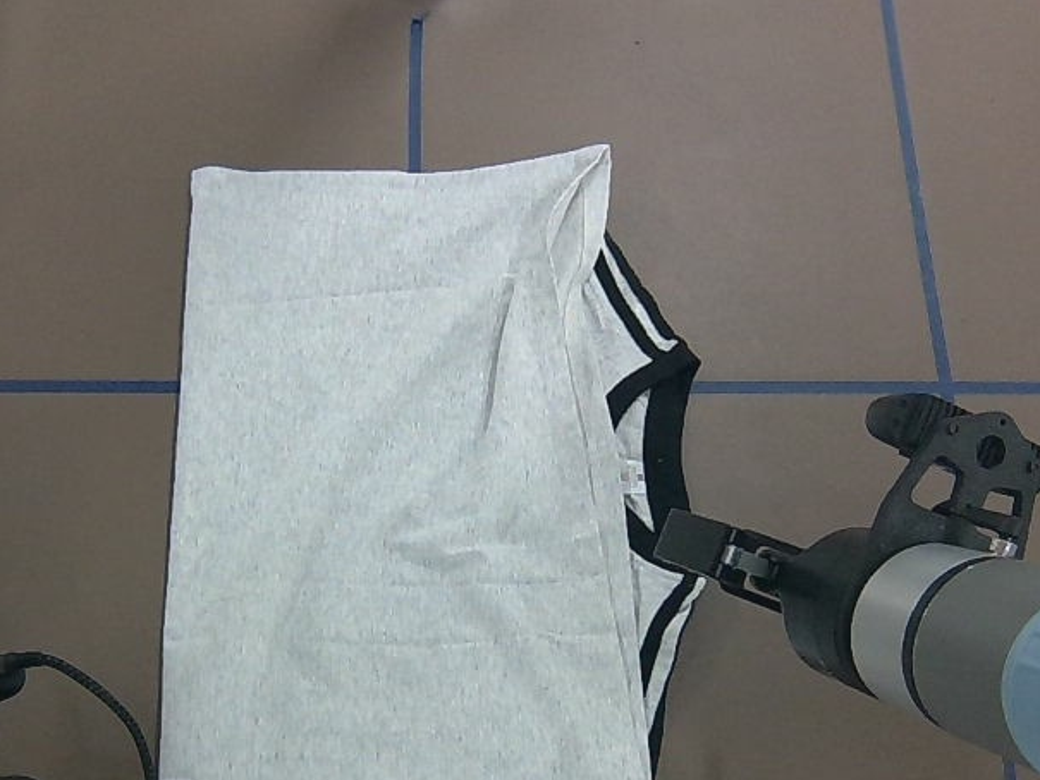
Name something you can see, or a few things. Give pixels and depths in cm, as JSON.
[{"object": "grey cartoon print t-shirt", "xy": [420, 619], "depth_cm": 82.7}]
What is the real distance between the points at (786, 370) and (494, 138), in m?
0.30
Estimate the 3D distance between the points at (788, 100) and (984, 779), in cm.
56.0
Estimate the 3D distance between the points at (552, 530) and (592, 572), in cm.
4.3
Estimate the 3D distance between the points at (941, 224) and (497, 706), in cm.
52.8
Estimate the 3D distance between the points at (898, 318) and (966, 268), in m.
0.07
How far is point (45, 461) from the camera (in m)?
0.88
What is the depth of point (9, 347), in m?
0.90
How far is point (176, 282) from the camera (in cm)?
93.0
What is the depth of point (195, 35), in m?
1.02
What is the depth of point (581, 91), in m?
0.99
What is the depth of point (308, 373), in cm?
89.8
